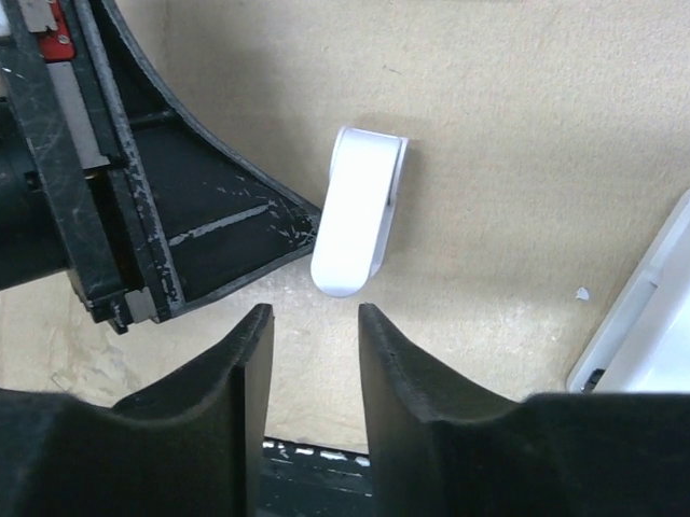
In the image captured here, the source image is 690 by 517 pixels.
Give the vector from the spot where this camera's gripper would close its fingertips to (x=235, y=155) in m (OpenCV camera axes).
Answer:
(-0.029, -0.054, 0.015)

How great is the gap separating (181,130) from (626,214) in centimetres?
17.4

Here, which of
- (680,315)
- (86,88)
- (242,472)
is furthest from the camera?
(680,315)

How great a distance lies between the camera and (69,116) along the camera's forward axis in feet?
0.40

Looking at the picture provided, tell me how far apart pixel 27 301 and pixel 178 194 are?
0.533 ft

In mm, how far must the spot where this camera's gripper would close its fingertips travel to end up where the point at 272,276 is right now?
79

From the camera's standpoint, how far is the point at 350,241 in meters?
0.17

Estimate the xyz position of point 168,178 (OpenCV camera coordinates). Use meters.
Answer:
(-0.059, -0.027, 0.152)

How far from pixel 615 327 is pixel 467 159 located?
93 millimetres

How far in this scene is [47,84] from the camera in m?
0.12

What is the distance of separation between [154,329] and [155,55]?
0.441 ft

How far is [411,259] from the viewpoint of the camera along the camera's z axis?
21.1 cm

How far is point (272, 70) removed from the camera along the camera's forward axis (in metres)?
0.20

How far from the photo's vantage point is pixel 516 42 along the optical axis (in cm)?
18.5

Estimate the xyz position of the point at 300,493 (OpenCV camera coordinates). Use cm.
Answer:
(-2.4, 12.6, 24.7)

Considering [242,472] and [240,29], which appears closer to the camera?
[242,472]

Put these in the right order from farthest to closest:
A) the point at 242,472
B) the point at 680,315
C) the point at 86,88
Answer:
1. the point at 680,315
2. the point at 86,88
3. the point at 242,472

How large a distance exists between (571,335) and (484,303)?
4.0cm

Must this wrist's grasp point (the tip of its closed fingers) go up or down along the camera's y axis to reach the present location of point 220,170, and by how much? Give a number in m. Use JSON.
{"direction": "up", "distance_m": 0.049}

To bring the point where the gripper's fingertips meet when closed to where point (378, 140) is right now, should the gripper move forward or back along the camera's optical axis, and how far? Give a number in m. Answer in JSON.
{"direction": "forward", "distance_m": 0.027}

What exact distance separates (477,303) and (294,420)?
111 mm

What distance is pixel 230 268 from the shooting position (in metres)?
0.17

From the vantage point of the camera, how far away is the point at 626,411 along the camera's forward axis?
35 millimetres

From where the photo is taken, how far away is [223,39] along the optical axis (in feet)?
0.66

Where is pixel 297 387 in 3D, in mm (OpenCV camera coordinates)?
(-25, 66, 236)

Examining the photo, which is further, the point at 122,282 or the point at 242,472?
the point at 122,282

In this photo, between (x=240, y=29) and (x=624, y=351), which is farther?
(x=240, y=29)
